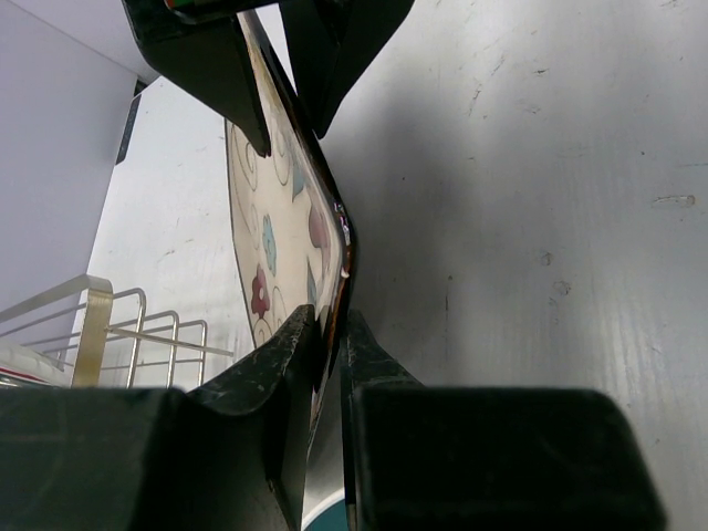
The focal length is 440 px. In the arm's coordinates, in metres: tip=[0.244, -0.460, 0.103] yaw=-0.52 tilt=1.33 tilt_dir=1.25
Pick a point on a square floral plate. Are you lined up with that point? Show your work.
Square floral plate: pixel (293, 235)
Spot straight below the gripper: (451, 354)
Gap right in the picture ≈ -0.018 m
Gap up in the picture ≈ 0.036 m
Picture right, in the arm's axes = (cos(yaw), sin(yaw)) = (cos(-0.52), sin(-0.52)) = (0.868, -0.497)
Picture up, in the arm's axes = (-sin(yaw), cos(yaw)) = (0.497, 0.868)
Move = gap right × picture right + gap up × picture up = -0.018 × (0.868, -0.497) + 0.036 × (0.497, 0.868) = (0.002, 0.040) m
Goal = tip + move = (0.244, -0.460) + (0.002, 0.040) = (0.246, -0.420) m
Distance to move = √(0.002² + 0.040²) = 0.040 m
Lined up (within 0.02 m)? 0.040 ≥ 0.02, so no
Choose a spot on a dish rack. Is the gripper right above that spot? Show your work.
Dish rack: pixel (28, 371)
Spot straight below the gripper: (451, 354)
Gap right in the picture ≈ -0.360 m
Gap up in the picture ≈ 0.014 m (measured parallel to the ground, though from here the point appears below the landing spot)
Picture right, in the arm's axes = (cos(yaw), sin(yaw)) = (cos(-0.52), sin(-0.52)) = (0.868, -0.497)
Picture up, in the arm's axes = (-sin(yaw), cos(yaw)) = (0.497, 0.868)
Move = gap right × picture right + gap up × picture up = -0.360 × (0.868, -0.497) + 0.014 × (0.497, 0.868) = (-0.306, 0.191) m
Goal = tip + move = (0.244, -0.460) + (-0.306, 0.191) = (-0.062, -0.269) m
Distance to move = √((-0.306)² + 0.191²) = 0.361 m
Lined up (within 0.02 m)? 0.361 ≥ 0.02, so no
